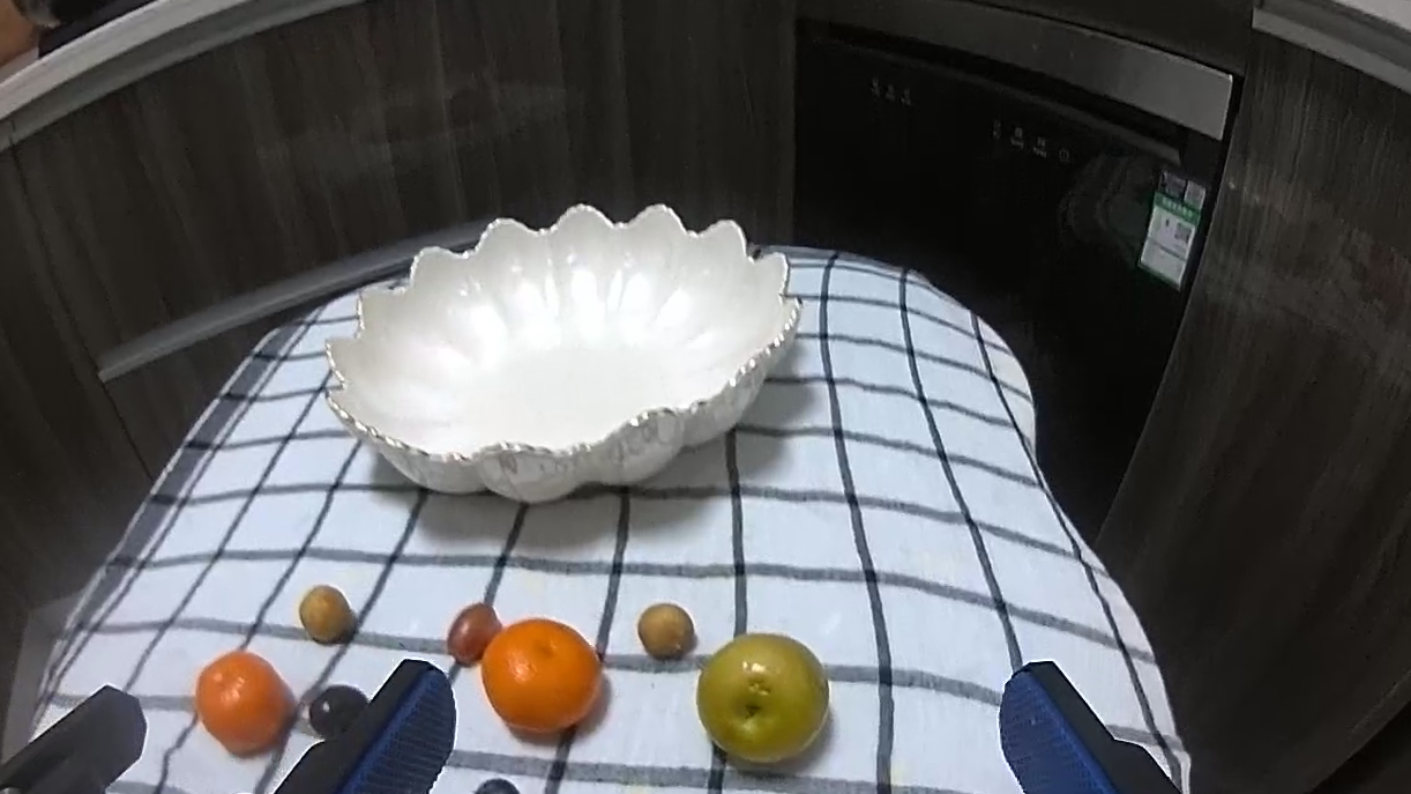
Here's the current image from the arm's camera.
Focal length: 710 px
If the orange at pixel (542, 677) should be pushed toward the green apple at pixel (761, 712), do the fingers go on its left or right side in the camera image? left
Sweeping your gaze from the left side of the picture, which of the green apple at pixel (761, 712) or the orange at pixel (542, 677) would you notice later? the green apple
